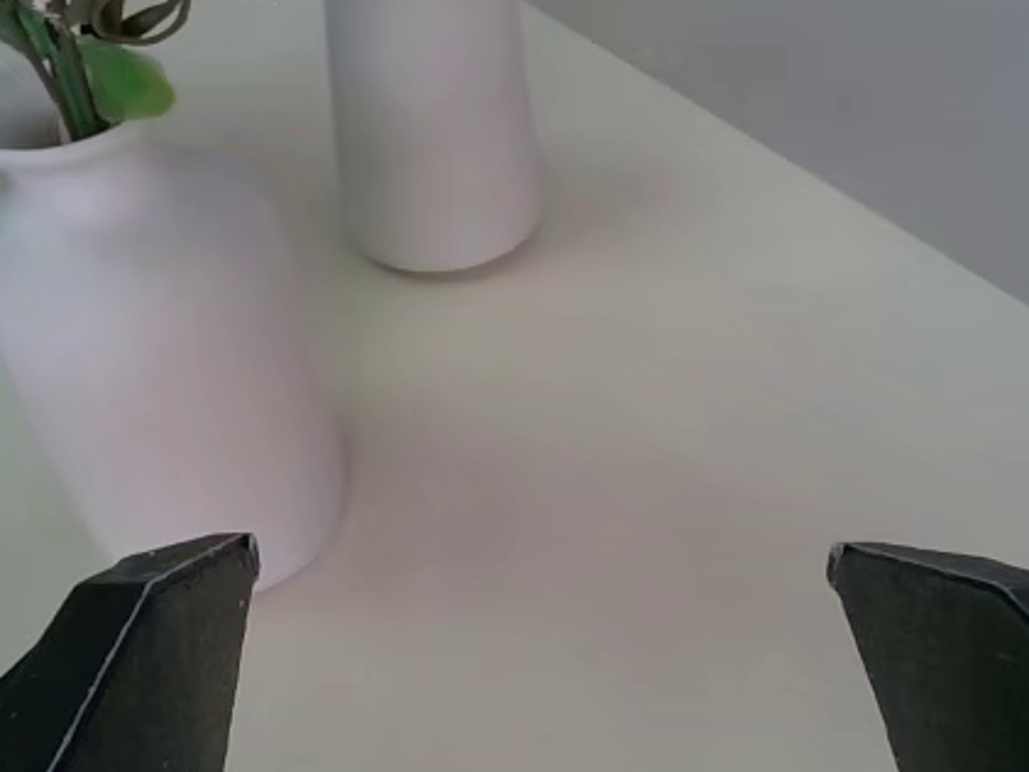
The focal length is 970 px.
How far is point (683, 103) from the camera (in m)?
0.46
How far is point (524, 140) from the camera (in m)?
0.36
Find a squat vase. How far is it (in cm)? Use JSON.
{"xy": [160, 328], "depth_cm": 21.1}
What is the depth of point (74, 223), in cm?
19.7
